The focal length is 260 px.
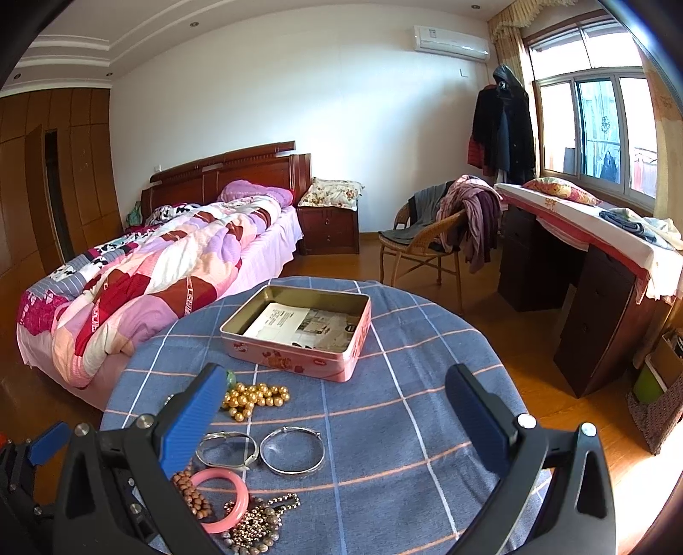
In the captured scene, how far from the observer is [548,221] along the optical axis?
92.9 centimetres

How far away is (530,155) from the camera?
1437 mm

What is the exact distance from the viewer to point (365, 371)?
336mm

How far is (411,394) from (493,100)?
235.8 cm

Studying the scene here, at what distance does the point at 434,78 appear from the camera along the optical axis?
5.978 feet

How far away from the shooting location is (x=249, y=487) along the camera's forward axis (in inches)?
7.58

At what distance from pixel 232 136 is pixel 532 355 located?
10.082 feet

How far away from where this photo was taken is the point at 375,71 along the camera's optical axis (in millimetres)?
1855

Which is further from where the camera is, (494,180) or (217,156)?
(217,156)

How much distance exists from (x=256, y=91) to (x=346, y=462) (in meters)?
2.933

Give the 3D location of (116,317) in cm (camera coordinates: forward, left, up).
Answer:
(56.6, 62.9, -7.5)

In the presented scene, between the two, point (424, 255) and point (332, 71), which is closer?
point (424, 255)

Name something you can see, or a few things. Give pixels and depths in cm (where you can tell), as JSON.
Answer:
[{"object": "metallic bead strand", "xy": [260, 524]}, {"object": "pink bangle", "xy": [223, 503]}, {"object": "pink tin box", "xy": [298, 337], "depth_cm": 40.8}, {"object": "wicker chair", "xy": [422, 247], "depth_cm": 122.0}, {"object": "round blue-checked table", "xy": [384, 427], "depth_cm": 25.2}, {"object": "dark desk", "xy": [576, 299]}]

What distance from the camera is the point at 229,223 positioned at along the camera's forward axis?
121.4 centimetres

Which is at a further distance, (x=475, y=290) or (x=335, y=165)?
(x=335, y=165)

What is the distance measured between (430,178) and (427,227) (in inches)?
61.94

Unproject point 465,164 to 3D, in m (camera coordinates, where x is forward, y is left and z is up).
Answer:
(2.211, -1.355, 1.305)

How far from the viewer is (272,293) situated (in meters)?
0.482
